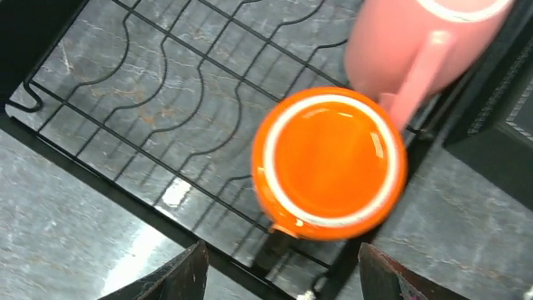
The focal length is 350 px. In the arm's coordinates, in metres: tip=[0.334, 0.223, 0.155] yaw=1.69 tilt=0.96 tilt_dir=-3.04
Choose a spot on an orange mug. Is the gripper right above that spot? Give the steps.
Orange mug: at (330, 159)
Spot straight below the gripper: (282, 249)
Gap right in the image ≈ 0.026 m
Gap up in the image ≈ 0.047 m
Image right, in the arm's axes = (cos(yaw), sin(yaw)) = (cos(1.69), sin(1.69)) = (-0.119, 0.993)
Image up, in the arm's axes = (-sin(yaw), cos(yaw)) = (-0.993, -0.119)
Move = gap right · image right + gap up · image up = 0.026 · (-0.119, 0.993) + 0.047 · (-0.993, -0.119) = (-0.050, 0.020) m
New position = tip + move = (0.334, 0.223) + (-0.050, 0.020) = (0.284, 0.243) m
Distance to move = √((-0.050)² + 0.020²) = 0.054 m
Lined up (within 0.02 m)? 0.054 ≥ 0.02, so no
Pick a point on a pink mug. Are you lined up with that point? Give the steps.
Pink mug: at (418, 35)
Spot straight below the gripper: (282, 249)
Gap right in the image ≈ 0.070 m
Gap up in the image ≈ 0.108 m
Image right, in the arm's axes = (cos(yaw), sin(yaw)) = (cos(1.69), sin(1.69)) = (-0.119, 0.993)
Image up, in the arm's axes = (-sin(yaw), cos(yaw)) = (-0.993, -0.119)
Move = gap right · image right + gap up · image up = 0.070 · (-0.119, 0.993) + 0.108 · (-0.993, -0.119) = (-0.116, 0.057) m
New position = tip + move = (0.334, 0.223) + (-0.116, 0.057) = (0.218, 0.280) m
Distance to move = √((-0.116)² + 0.057²) = 0.129 m
Lined up (within 0.02 m)? 0.129 ≥ 0.02, so no
